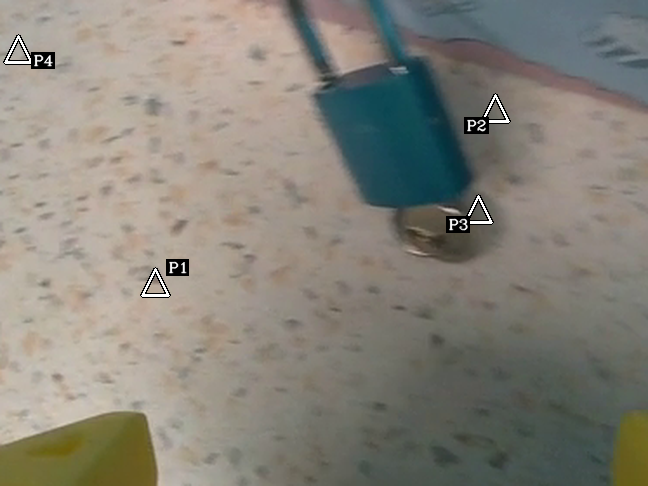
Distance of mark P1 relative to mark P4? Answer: 7.1 cm
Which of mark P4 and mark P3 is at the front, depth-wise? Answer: mark P3
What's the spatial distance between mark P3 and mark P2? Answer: 2.2 cm
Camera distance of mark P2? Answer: 13.7 cm
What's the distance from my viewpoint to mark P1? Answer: 14.8 cm
